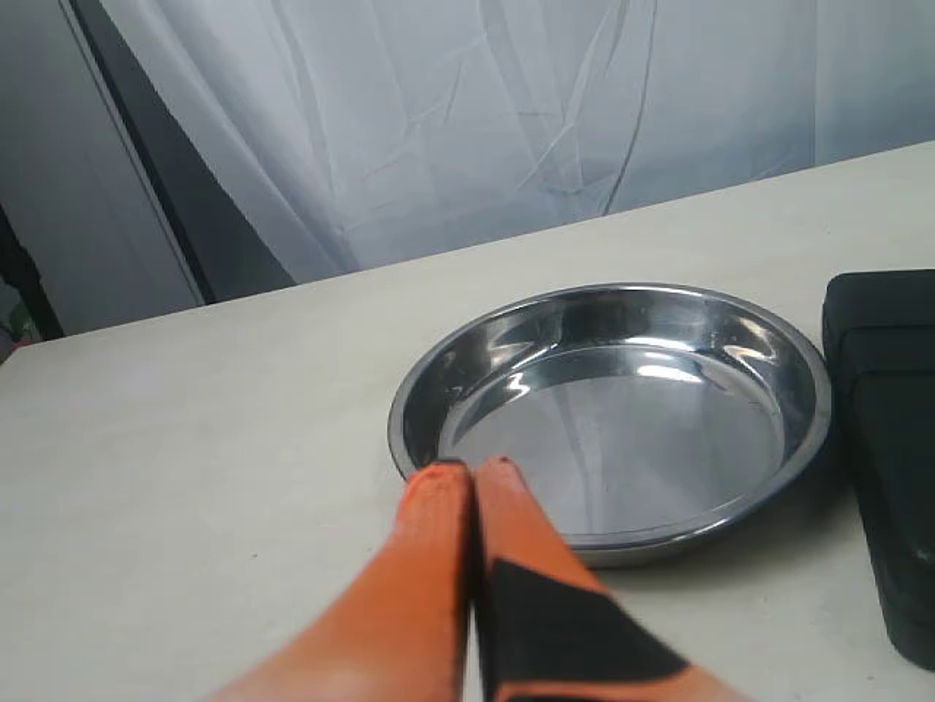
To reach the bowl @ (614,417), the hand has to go right.
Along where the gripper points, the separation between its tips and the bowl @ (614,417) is 0.269 m.
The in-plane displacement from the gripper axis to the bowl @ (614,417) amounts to 0.085 m right and 0.128 m down.
